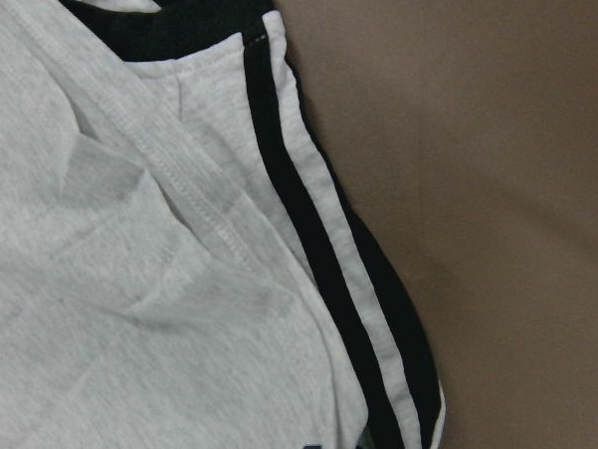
Question: Give me the direct distance from the spot at [259, 320] to the spot at [314, 220]. (in millimetres) Reply in plain English.
Answer: The distance is about 48 millimetres.

Question: How far is the spot at [33, 115] from where the picture was taken (millimetres)? Reply in plain English.
Answer: The depth is 206 millimetres.

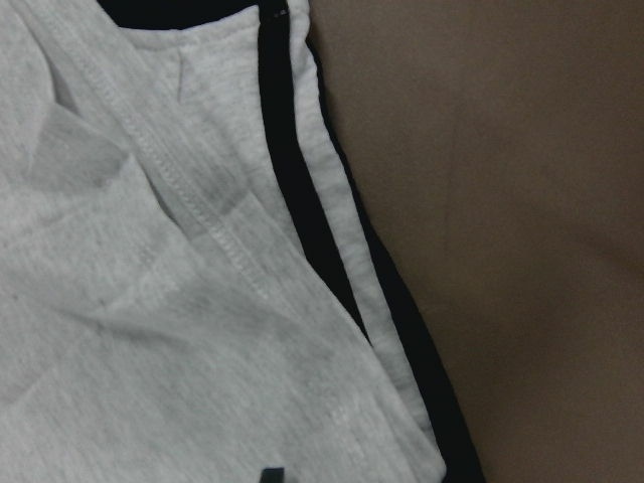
Question: Give me the direct distance from the spot at [385, 98] to the spot at [418, 365]. (in millimetres) Reply in plain English.
Answer: The distance is about 92 millimetres.

Question: How far is the spot at [301, 467] from where the picture was taken (millimetres)? Reply in plain English.
Answer: The depth is 162 millimetres.

